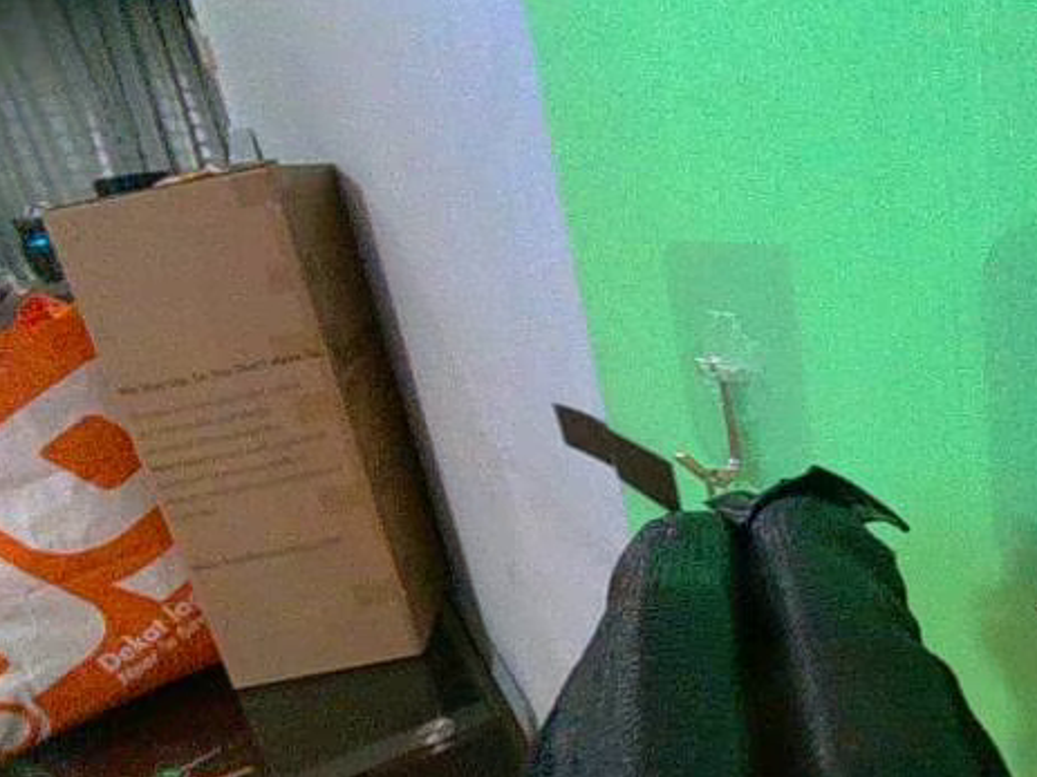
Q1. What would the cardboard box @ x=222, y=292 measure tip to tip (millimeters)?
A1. 386 millimeters.

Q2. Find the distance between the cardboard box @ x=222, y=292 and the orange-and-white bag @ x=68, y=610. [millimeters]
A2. 294 millimeters.

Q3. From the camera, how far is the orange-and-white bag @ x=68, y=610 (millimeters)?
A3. 720 millimeters.

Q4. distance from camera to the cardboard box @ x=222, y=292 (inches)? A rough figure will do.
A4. 26 inches.

